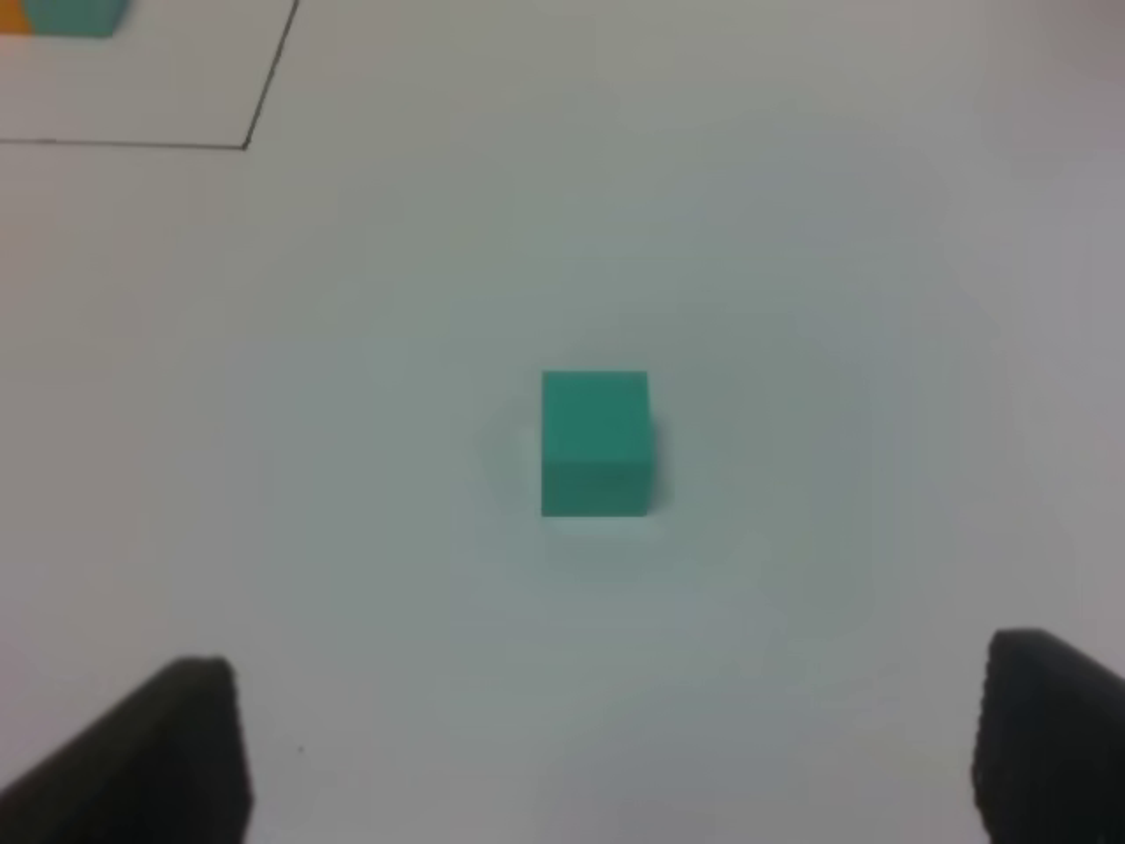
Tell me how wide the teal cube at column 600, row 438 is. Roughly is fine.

around 4 cm

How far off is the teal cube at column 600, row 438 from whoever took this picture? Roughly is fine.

around 39 cm

